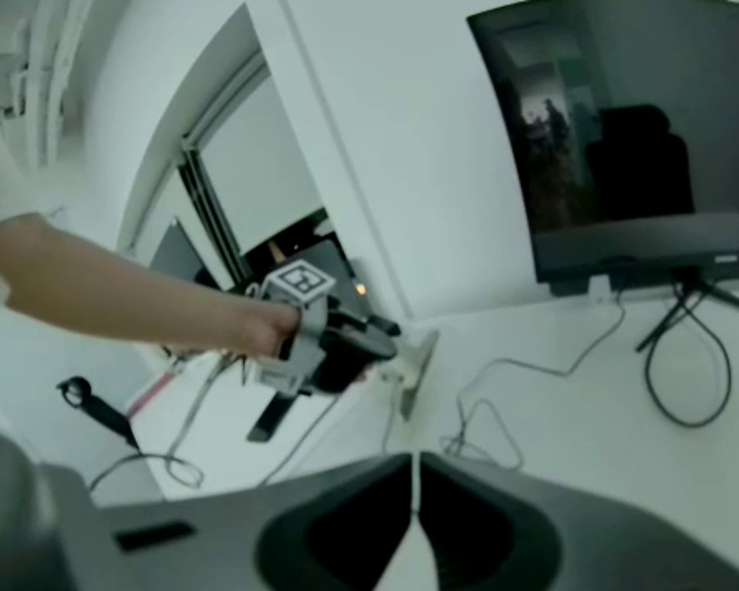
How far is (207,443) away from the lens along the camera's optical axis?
1.666ft

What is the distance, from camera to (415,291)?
66.0cm

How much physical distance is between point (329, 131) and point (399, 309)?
1.574ft

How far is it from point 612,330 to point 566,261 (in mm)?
147

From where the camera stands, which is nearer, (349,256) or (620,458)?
(620,458)

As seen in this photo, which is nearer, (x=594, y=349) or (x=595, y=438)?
(x=595, y=438)

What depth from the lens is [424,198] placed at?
54.9cm

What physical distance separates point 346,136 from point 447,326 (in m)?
0.503

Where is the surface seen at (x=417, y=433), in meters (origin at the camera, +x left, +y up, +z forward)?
(-0.060, -0.184, 0.295)

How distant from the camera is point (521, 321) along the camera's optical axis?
409mm

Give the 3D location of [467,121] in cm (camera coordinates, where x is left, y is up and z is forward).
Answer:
(-18.0, 36.1, 43.9)

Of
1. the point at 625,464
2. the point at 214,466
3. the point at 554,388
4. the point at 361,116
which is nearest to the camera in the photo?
the point at 625,464

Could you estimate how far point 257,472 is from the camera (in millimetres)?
353

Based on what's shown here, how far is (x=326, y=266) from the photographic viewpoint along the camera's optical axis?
62.2cm

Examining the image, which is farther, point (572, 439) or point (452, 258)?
point (452, 258)

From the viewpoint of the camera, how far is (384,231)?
629 millimetres

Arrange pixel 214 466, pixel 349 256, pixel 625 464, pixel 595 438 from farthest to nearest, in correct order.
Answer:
pixel 349 256 > pixel 214 466 > pixel 595 438 > pixel 625 464

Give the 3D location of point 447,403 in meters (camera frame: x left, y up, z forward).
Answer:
(-0.109, -0.154, 0.320)

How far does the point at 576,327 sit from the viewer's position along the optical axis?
323 millimetres

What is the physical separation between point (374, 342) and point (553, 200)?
0.978ft

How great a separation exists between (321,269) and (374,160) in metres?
0.288

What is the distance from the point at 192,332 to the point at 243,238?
1.055 metres

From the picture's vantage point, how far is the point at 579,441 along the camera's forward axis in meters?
0.175
